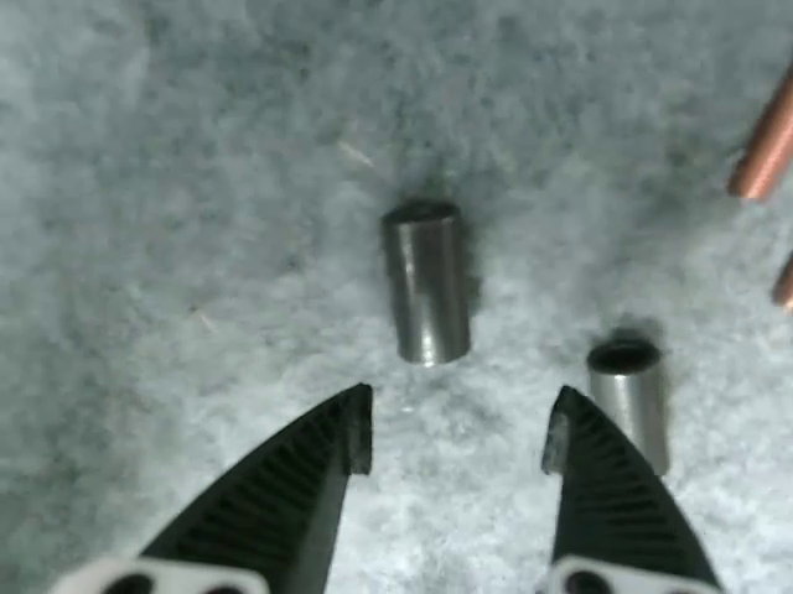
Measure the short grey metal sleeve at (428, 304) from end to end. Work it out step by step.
Actual size ≈ 3.8 cm
Opposite edges: (419, 200), (434, 364)
Apparent size = sqrt((434 - 419)^2 + (364 - 200)^2) = 165 px
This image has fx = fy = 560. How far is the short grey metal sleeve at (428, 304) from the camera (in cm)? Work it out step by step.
Depth = focal length * actual size / apparent size = 560 * 3.8 / 165 = 12.9 cm
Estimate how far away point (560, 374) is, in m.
0.15
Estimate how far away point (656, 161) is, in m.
0.13
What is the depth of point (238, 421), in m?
0.14
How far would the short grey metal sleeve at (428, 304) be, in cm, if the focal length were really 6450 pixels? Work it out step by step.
Depth = focal length * actual size / apparent size = 6450 * 3.8 / 165 = 148.5 cm
